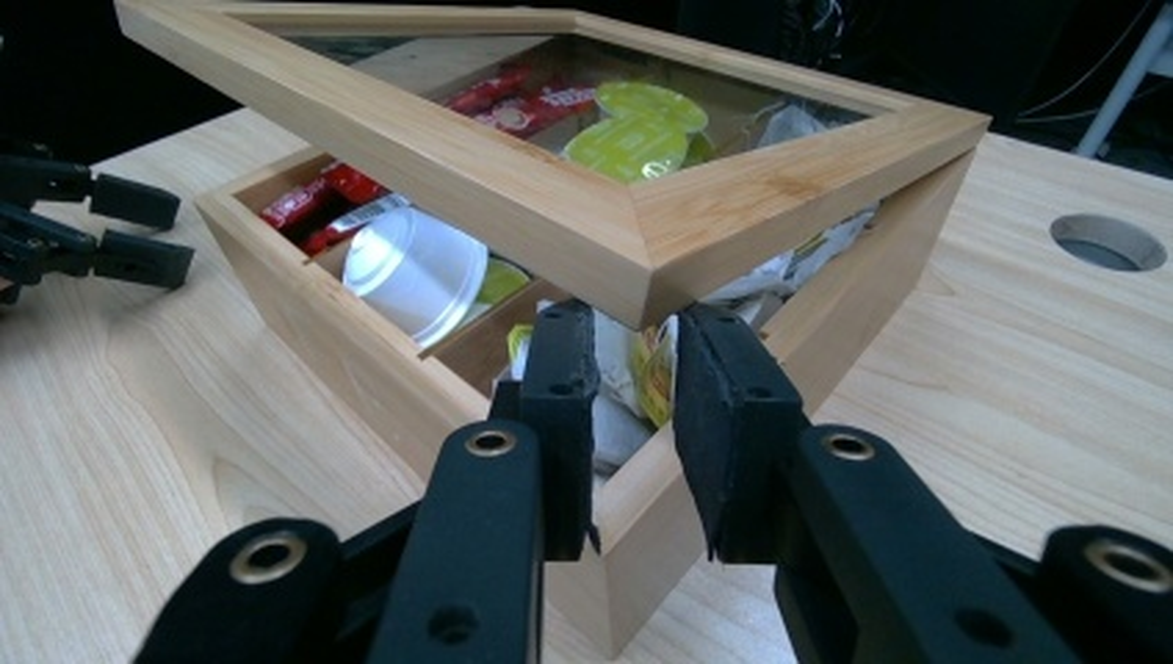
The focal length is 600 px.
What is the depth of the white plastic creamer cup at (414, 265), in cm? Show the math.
Actual size ≈ 4.3 cm
Edge pixels: (366, 227), (465, 306)
Size in pixels = √((465 − 366)² + (306 − 227)²) = 127 px
Depth = focal length × actual size / size in pixels = 600 × 4.3 / 127 = 20.3 cm
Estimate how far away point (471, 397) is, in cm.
16.3
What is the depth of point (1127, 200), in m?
0.332
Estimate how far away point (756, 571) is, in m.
0.201
